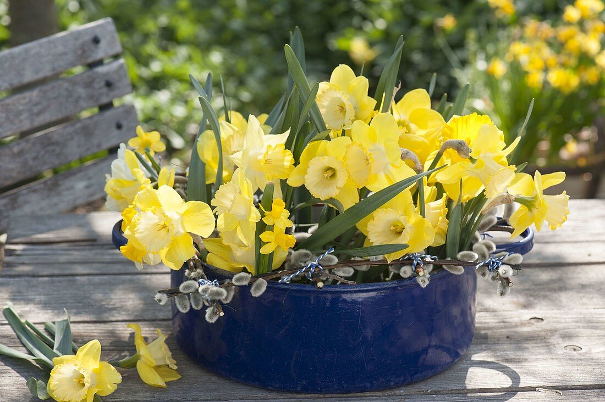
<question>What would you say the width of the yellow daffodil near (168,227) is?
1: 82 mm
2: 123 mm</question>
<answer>1: 82 mm</answer>
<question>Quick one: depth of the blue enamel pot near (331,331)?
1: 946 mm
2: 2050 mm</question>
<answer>1: 946 mm</answer>
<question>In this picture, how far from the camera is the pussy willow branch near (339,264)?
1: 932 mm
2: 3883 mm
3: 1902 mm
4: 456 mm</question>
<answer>1: 932 mm</answer>
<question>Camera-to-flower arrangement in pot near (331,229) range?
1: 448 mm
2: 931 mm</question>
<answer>2: 931 mm</answer>
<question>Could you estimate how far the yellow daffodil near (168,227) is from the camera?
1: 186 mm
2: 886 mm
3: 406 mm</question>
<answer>2: 886 mm</answer>
